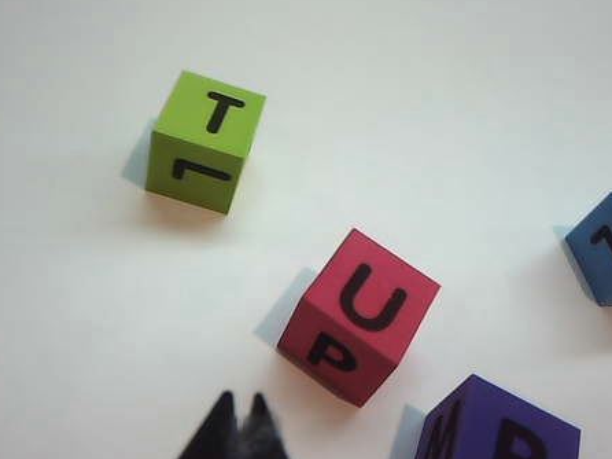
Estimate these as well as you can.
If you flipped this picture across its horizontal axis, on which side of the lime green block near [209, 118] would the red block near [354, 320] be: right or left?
right
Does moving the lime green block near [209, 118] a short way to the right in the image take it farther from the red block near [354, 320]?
no
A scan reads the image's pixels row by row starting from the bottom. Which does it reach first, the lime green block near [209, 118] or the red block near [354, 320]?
the red block
